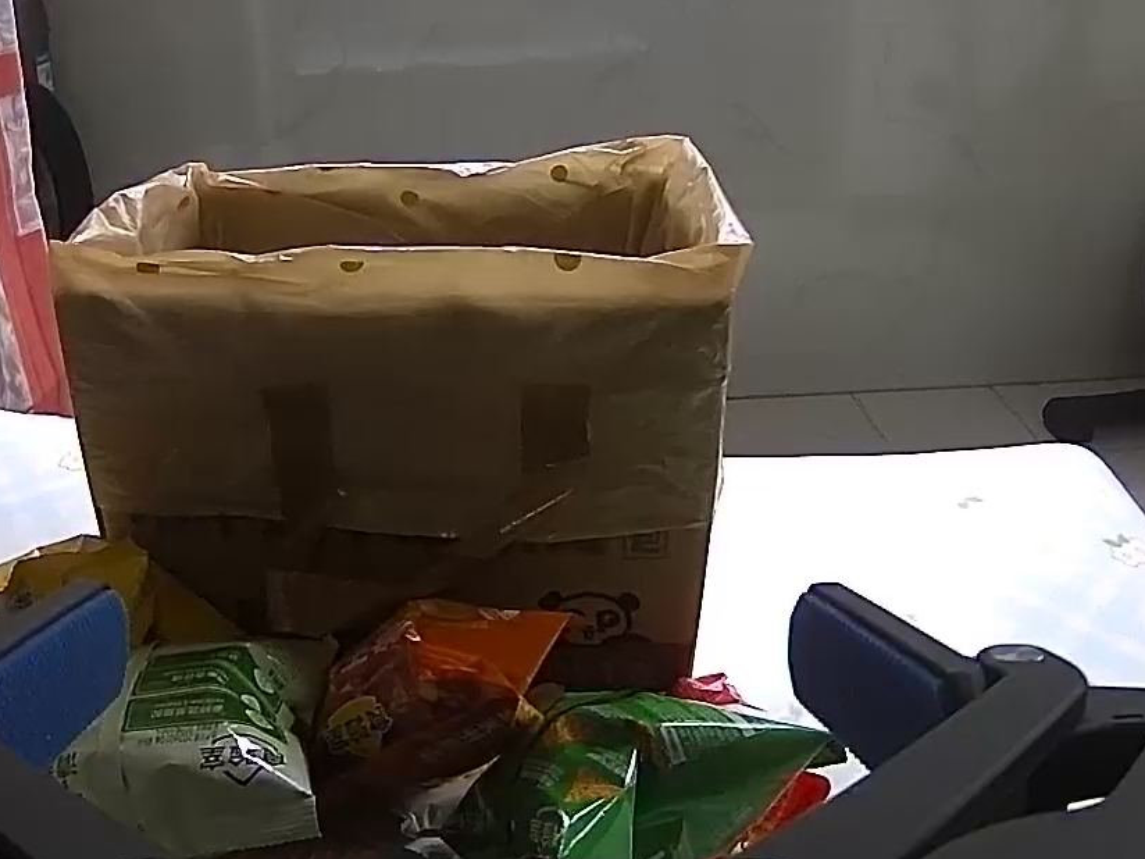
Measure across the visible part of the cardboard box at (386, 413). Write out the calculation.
Physical size ≈ 29.0 cm
Edge pixels: (75, 413), (723, 413)
Size in the image = 723 − 75 = 648 px
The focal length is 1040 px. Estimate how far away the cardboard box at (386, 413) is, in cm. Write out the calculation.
Depth = focal length × physical size / size in the image = 1040 × 29.0 / 648 = 46.5 cm
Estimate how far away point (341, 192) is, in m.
0.60
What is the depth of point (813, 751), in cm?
31.6
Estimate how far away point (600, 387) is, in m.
0.42
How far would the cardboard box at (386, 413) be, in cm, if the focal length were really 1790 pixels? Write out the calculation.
Depth = focal length × physical size / size in the image = 1790 × 29.0 / 648 = 80.1 cm
